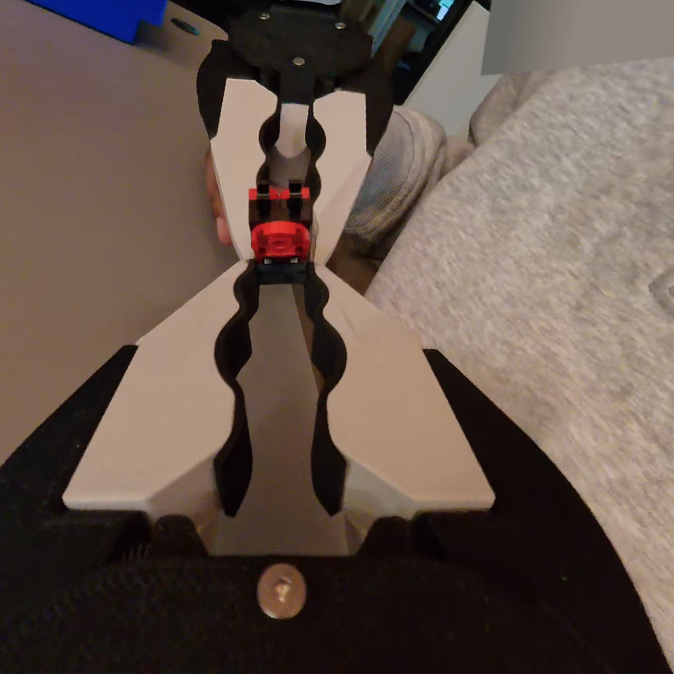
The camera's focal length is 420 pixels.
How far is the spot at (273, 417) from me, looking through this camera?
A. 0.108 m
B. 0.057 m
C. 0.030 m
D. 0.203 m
D.
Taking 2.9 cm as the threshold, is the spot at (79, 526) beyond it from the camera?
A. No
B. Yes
B.
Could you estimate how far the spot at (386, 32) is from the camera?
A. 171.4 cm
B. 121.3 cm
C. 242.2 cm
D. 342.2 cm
D.
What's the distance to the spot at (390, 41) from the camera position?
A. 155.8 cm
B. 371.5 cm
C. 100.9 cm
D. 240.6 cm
B.
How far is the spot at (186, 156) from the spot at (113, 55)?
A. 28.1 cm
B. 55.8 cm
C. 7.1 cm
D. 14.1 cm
D.
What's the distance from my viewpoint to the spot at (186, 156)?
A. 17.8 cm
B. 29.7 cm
B.
